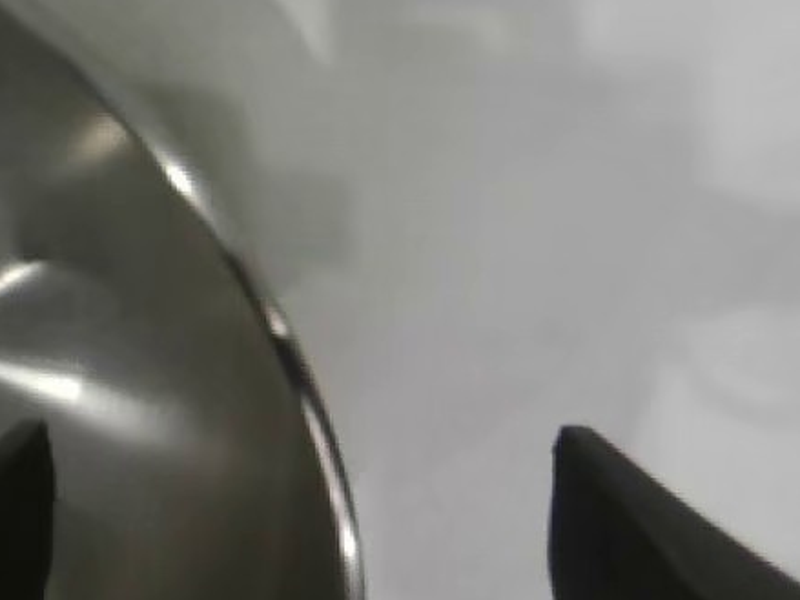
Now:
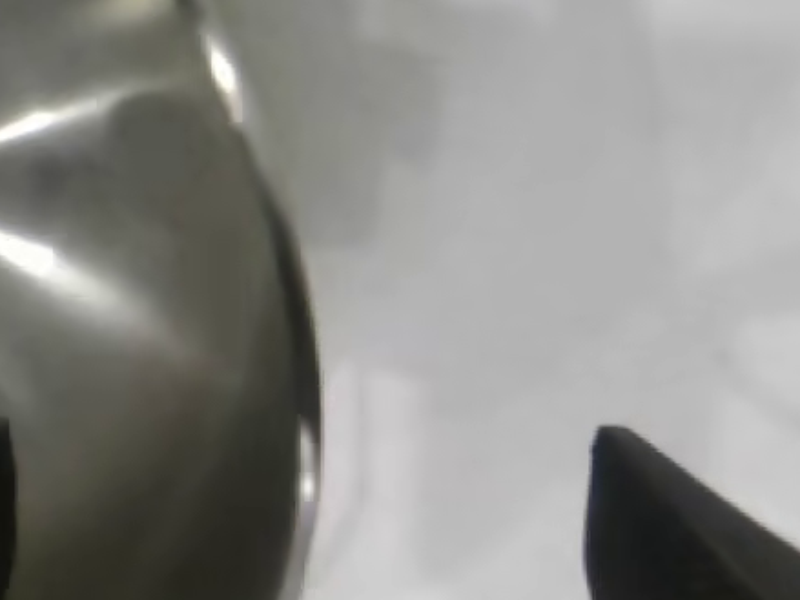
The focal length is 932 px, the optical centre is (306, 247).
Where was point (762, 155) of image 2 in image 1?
[280, 270]
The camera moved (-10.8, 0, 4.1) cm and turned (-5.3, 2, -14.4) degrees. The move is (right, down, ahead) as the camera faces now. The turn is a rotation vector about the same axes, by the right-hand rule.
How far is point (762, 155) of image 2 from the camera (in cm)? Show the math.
Match in image 1: (280, 270)
Lens distortion: small
Without the rotation = (280, 270) rotated by (5.3, -2, 14.4) degrees = (254, 173)
Disparity in x = 254 - 762 = -508 px
Pixels from centre = 254 - 306 = -52 px
Depth = (focal length · move right - pixels from centre · move ahead) / disparity = (932 · (-10.8) - (-52) · 4.1) / (-508) = (-10065.6 - (-213.2)) / (-508) = -9852.4 / (-508) = 19.4 cm
